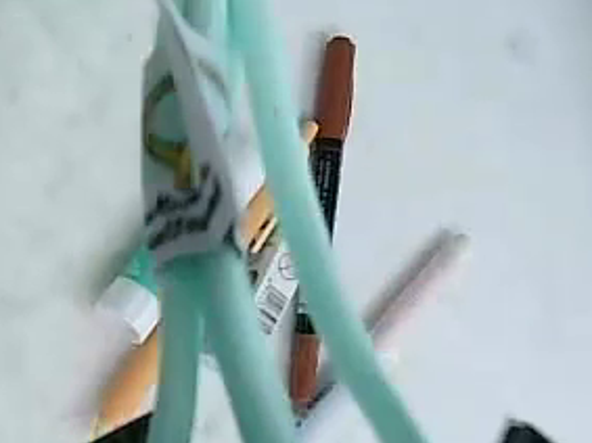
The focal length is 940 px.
Prompt: What's the camera depth reading for the spot at pixel 193,109?
a: 118 millimetres
b: 174 millimetres
Response: a

Prompt: Of the spot at pixel 354,136 and the spot at pixel 570,99, which one is farther from the camera?
a: the spot at pixel 570,99
b: the spot at pixel 354,136
Response: a

Prompt: How far does the spot at pixel 444,44 lie from the point of view of this shot?
a: 415 millimetres
b: 825 millimetres
Response: a

Prompt: How far away from the viewer does the spot at pixel 67,61 sit?
a: 303 millimetres
b: 427 millimetres
Response: a

